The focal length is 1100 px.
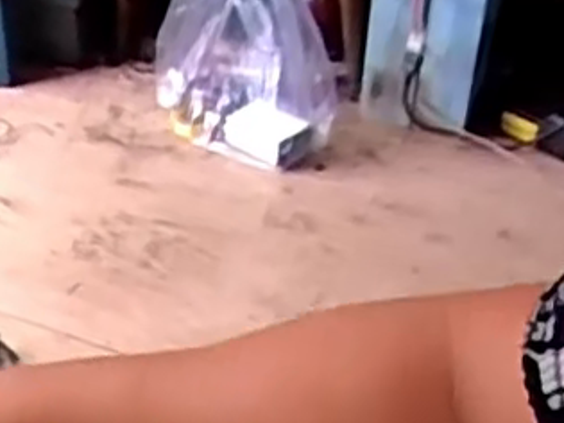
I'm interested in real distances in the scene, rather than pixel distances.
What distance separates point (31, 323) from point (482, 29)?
759mm

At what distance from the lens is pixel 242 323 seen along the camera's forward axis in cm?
121.3

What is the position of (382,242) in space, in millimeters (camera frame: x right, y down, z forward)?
(123, 39, 1374)

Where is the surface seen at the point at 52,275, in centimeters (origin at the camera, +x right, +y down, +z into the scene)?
(-26.5, 7.4, 126.3)

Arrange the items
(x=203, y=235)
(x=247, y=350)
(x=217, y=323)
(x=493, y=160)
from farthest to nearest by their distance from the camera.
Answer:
1. (x=493, y=160)
2. (x=203, y=235)
3. (x=217, y=323)
4. (x=247, y=350)

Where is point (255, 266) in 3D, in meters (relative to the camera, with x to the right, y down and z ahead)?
(-0.032, 0.065, 1.310)

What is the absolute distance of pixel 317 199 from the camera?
143.2 centimetres

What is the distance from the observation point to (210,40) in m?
1.549

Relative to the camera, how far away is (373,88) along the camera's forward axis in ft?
5.215

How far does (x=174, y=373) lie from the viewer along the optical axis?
1.328 feet

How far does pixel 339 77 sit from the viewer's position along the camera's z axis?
66.69 inches

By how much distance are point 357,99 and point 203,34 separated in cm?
25.6

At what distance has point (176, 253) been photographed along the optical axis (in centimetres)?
133.1

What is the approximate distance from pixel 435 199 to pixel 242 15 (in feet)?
1.175

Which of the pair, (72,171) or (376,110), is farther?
(376,110)

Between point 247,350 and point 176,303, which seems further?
point 176,303

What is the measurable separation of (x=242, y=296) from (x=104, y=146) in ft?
1.205

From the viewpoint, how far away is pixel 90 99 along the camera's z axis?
5.313ft

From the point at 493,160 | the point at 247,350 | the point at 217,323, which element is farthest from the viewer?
the point at 493,160

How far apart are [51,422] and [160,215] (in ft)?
3.243

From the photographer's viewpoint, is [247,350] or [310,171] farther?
[310,171]

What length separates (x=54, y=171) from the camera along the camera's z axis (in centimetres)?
145.9
